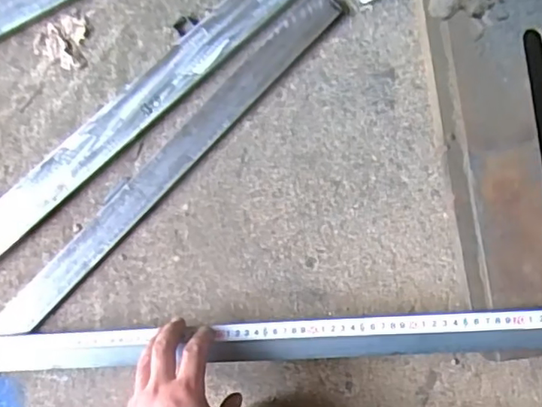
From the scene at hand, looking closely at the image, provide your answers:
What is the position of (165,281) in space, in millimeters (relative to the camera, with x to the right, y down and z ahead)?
(-119, 89, 648)

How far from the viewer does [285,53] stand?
662 millimetres

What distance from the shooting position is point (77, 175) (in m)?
0.654

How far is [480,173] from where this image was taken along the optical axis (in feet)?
1.866

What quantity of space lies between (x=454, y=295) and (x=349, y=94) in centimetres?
24.4

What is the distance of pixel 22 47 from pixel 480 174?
523 millimetres

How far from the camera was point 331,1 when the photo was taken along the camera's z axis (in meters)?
0.665

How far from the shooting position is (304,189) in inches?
25.41

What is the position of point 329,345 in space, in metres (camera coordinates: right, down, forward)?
(0.060, 0.145, 0.575)

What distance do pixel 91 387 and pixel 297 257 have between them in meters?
0.277

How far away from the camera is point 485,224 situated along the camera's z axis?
0.561 metres

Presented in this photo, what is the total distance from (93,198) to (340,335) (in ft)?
1.040

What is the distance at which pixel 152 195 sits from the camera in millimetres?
655

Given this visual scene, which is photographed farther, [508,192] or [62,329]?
[62,329]

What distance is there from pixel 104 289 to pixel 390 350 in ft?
1.065

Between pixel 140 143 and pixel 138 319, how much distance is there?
0.198m

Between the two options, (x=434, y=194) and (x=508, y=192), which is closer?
(x=508, y=192)

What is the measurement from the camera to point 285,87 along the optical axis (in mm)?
662

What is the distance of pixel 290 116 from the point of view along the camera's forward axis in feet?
2.162

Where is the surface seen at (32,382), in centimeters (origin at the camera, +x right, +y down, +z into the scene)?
(-27.2, 20.5, 64.4)

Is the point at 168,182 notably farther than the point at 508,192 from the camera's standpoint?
Yes
